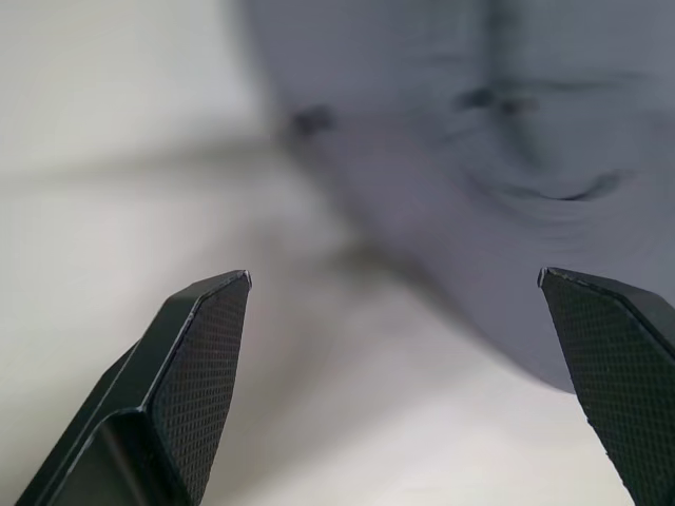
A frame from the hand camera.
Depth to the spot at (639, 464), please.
Approximately 0.070 meters.

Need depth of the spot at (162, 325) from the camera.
Approximately 0.069 meters.

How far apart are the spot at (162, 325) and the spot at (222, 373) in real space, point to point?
Approximately 0.018 meters.

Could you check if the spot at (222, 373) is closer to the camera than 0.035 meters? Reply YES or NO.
NO.

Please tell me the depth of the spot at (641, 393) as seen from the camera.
Approximately 0.068 meters.

